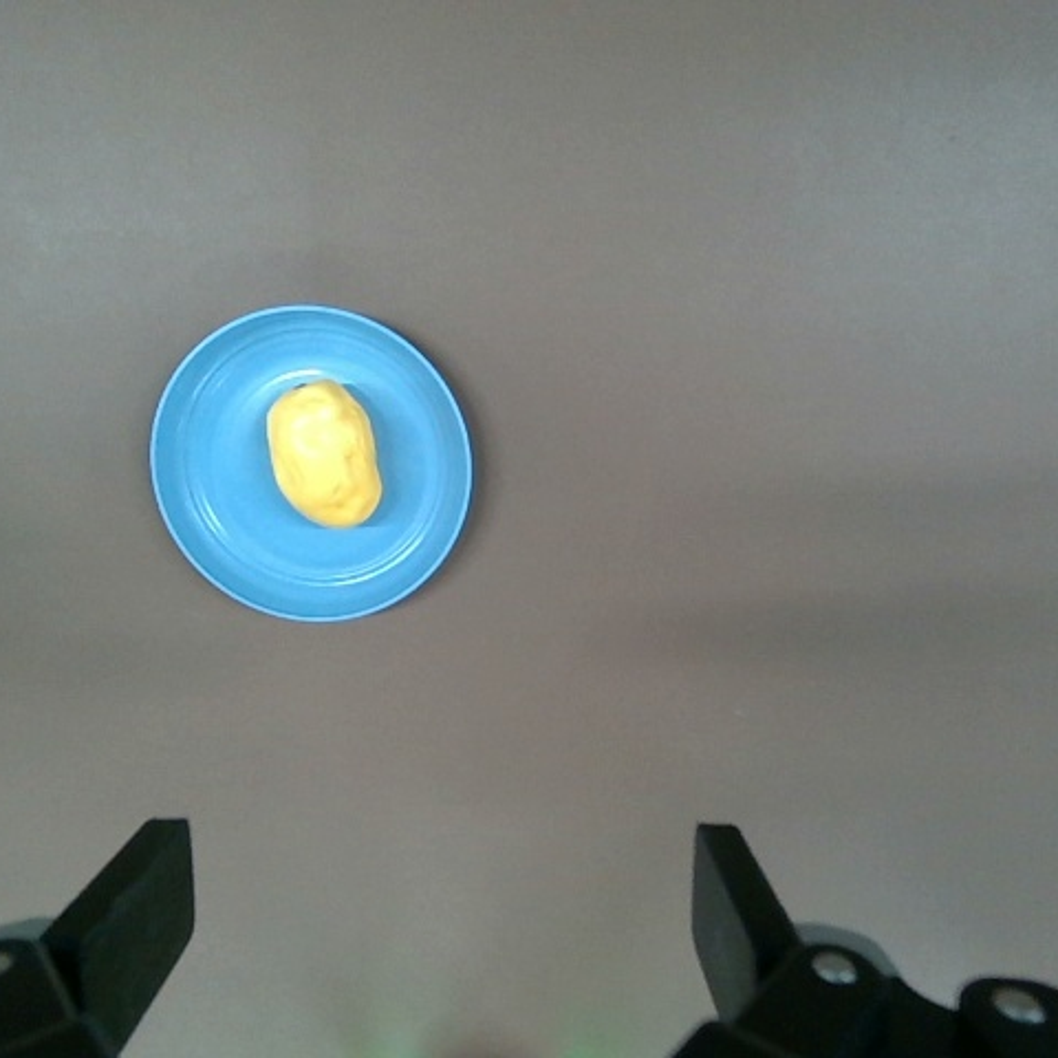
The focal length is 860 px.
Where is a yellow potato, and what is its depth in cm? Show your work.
Position in the image: (318, 424)
Edge pixels: (311, 384), (336, 527)
Apparent span = √((336 − 311)² + (527 − 384)²) = 145 px
Real span ≈ 8.7 cm
Depth = focal length × real span / apparent span = 860 × 8.7 / 145 = 51.6 cm
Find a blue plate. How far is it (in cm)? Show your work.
Position in the image: (289, 567)
Edge pixels: (153, 463), (470, 463)
Apparent span = 470 − 153 = 317 px
Real span ≈ 19.9 cm
Depth = focal length × real span / apparent span = 860 × 19.9 / 317 = 54.0 cm
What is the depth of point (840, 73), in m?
0.496
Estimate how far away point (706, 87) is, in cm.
49.8
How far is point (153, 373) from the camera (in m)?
0.539
